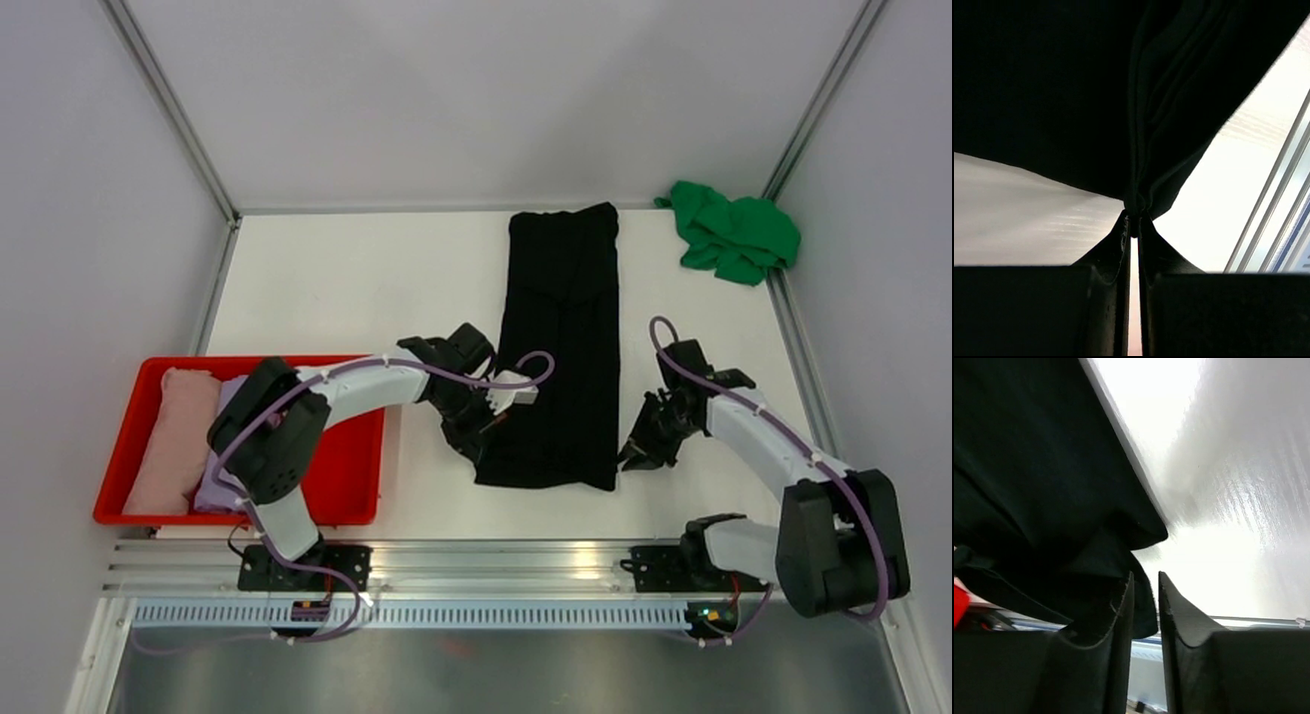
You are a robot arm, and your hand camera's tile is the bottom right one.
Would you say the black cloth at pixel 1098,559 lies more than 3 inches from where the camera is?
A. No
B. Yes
B.
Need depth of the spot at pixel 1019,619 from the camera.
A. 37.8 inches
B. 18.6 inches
B.
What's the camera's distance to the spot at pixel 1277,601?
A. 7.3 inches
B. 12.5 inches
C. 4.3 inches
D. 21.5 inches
A.
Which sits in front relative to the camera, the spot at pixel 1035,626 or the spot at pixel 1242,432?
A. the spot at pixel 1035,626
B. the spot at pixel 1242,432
B.
